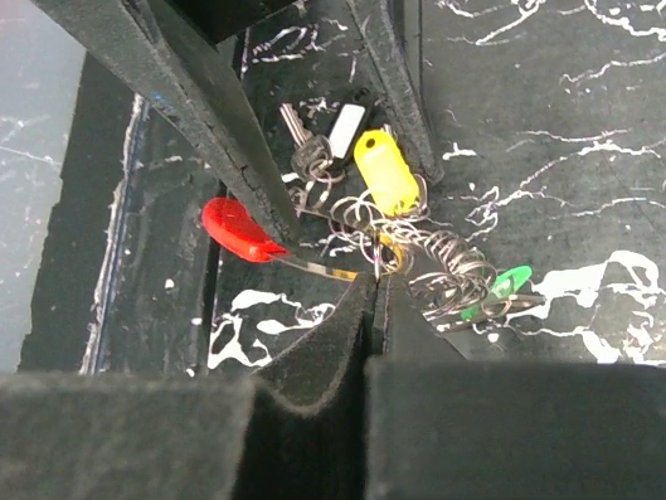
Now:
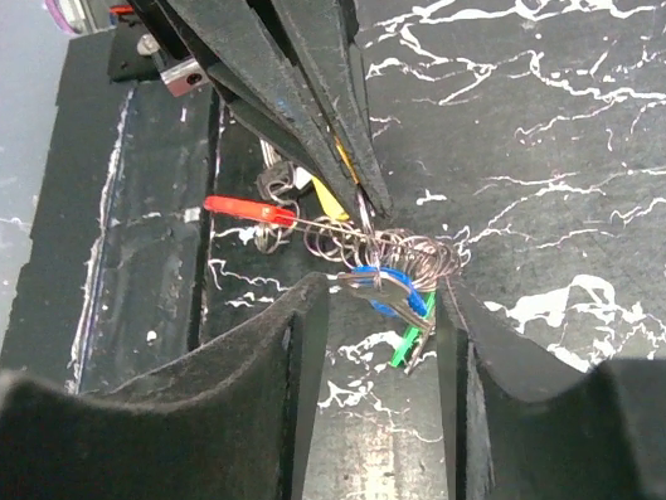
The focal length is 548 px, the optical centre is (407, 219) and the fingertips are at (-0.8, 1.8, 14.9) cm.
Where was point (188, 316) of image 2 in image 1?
[204, 267]
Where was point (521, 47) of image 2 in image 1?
out of view
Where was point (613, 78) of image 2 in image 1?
out of view
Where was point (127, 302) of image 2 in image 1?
[148, 248]
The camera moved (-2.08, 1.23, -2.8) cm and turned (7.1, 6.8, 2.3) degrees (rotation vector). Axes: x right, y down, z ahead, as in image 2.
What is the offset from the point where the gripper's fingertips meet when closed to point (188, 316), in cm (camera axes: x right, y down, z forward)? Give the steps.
In image 1: (204, 267)
Lens distortion: small
Without the rotation = (204, 267) rotated by (-7.1, -6.8, -2.3) degrees = (125, 351)
Disparity in x = 125 − 188 = -63 px
Pixels from centre = 125 − 407 = -282 px
Depth = (focal length × move right − pixels from centre × move ahead) ÷ disparity = (548 × (-2.08) − (-282) × (-2.8)) ÷ (-63) = (-1139.84 − 789.6) ÷ (-63) = -1929.44 ÷ (-63) = 30.6 cm
Right of the camera = (x − centre x) × depth ÷ focal length = (188 − 407) × 30.6 ÷ 548 = -12.2 cm
Down from the camera = (y − centre y) × depth ÷ focal length = (316 − 219) × 30.6 ÷ 548 = 5.4 cm
Offset = (right, down, depth) − fingertips = (-12.2, 5.4, 30.6) − (-0.8, 1.8, 14.9) = (-11.4, 3.6, 15.7) cm
Would closing now pinch that exact spot? no
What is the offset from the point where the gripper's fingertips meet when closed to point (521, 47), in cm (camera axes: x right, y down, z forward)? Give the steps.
In image 1: out of view, so can't triangulate
Estimated depth ≈ 33.2 cm
Right of the camera = (x − centre x) × depth ÷ focal length = (521 − 407) × 33.2 ÷ 548 = 6.9 cm
Down from the camera = (y − centre y) × depth ÷ focal length = (47 − 219) × 33.2 ÷ 548 = -10.4 cm
Offset = (right, down, depth) − fingertips = (6.9, -10.4, 33.2) − (-0.8, 1.8, 14.9) = (7.7, -12.2, 18.3) cm
Would closing now pinch that exact spot? no
